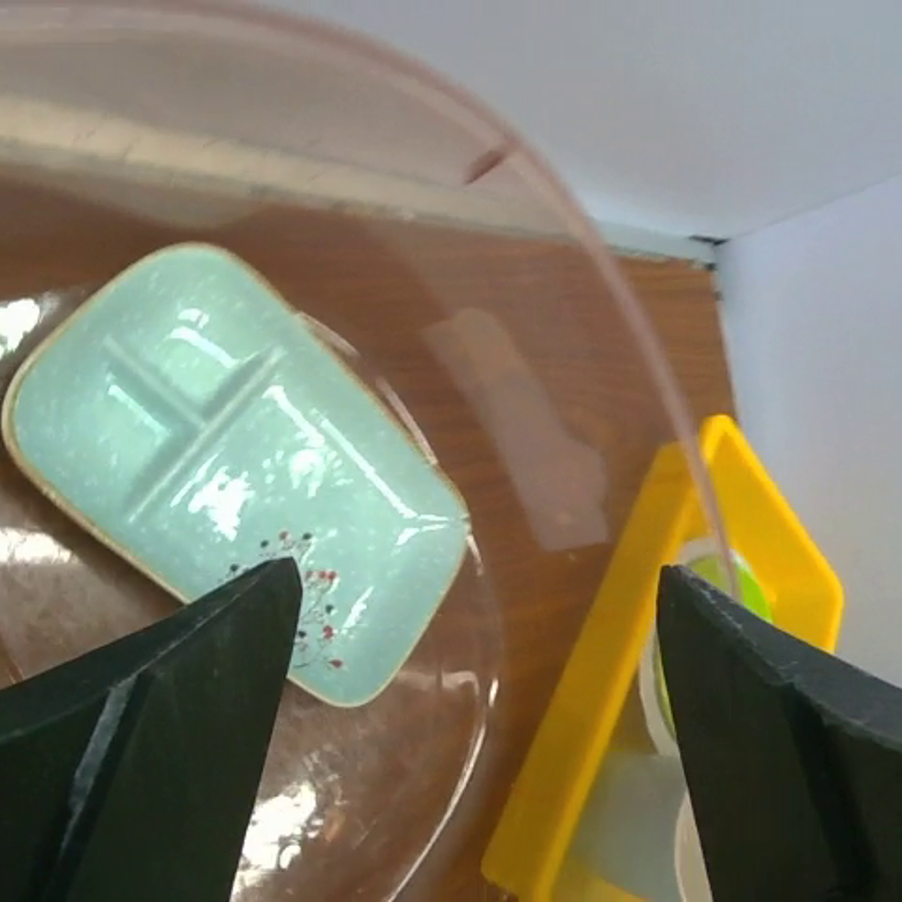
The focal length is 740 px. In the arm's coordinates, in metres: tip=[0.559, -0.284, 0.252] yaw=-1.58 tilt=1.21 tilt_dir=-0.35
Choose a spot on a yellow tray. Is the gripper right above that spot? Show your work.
Yellow tray: pixel (527, 854)
Spot straight below the gripper: (131, 603)
Error right in the image ≈ 0.206 m
Error up in the image ≈ -0.130 m
Image right, in the arm's axes = (cos(yaw), sin(yaw)) = (cos(-1.58), sin(-1.58)) = (-0.009, -1.000)
Image up, in the arm's axes = (-sin(yaw), cos(yaw)) = (1.000, -0.009)
Move = error right × image right + error up × image up = 0.206 × (-0.009, -1.000) + (-0.130) × (1.000, -0.009) = (-0.132, -0.205) m
Goal = tip + move = (0.559, -0.284) + (-0.132, -0.205) = (0.427, -0.489) m
Length of the move = √((-0.132)² + (-0.205)²) = 0.244 m
Lined up (within 0.02 m)? 0.244 ≥ 0.02, so no
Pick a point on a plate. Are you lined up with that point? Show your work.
Plate: pixel (185, 418)
Spot straight below the gripper: (131, 603)
Error right in the image ≈ 0.009 m
Error up in the image ≈ 0.082 m
Image right, in the arm's axes = (cos(yaw), sin(yaw)) = (cos(-1.58), sin(-1.58)) = (-0.009, -1.000)
Image up, in the arm's axes = (-sin(yaw), cos(yaw)) = (1.000, -0.009)
Move = error right × image right + error up × image up = 0.009 × (-0.009, -1.000) + 0.082 × (1.000, -0.009) = (0.082, -0.010) m
Goal = tip + move = (0.559, -0.284) + (0.082, -0.010) = (0.641, -0.294) m
Length of the move = √(0.082² + (-0.010)²) = 0.083 m
Lined up (within 0.02 m)? 0.083 ≥ 0.02, so no
